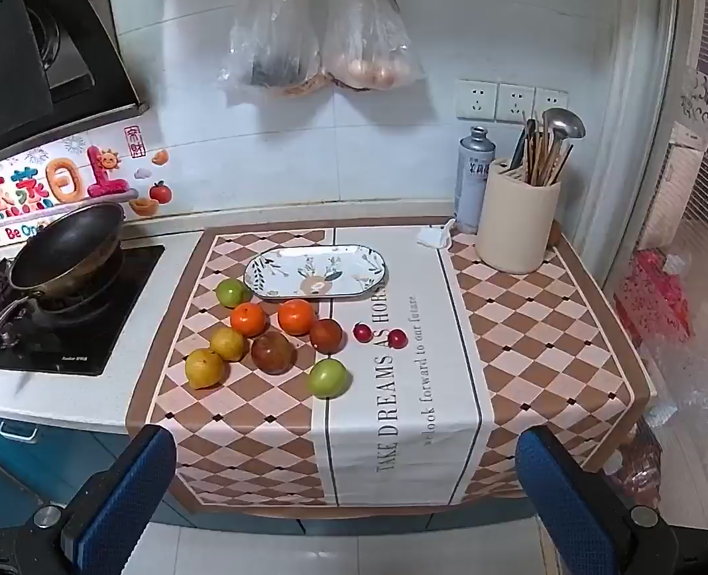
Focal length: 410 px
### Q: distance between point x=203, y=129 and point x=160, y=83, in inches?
6.0 in

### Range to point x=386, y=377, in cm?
62.4 cm

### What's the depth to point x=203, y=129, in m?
0.826 m

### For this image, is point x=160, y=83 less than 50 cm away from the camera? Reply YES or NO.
NO

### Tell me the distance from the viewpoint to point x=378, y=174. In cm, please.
92.4 cm

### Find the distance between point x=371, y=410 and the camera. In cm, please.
58.0 cm

